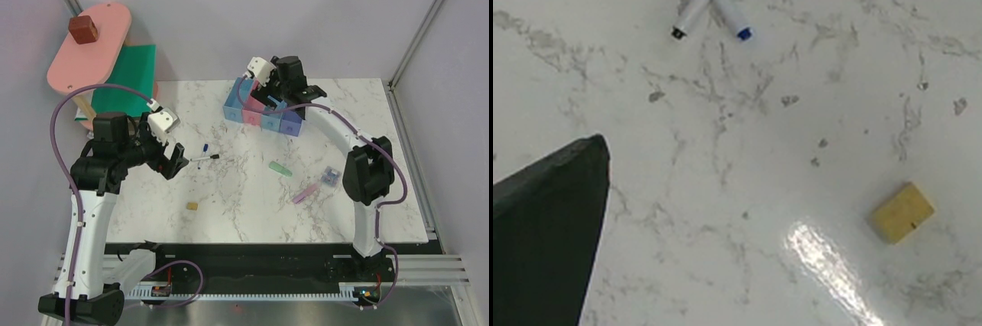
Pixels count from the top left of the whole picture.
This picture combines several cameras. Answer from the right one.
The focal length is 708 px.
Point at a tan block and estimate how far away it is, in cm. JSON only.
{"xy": [903, 207], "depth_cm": 41.3}
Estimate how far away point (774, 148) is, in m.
0.44
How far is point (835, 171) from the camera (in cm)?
43.1
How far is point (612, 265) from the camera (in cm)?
43.6
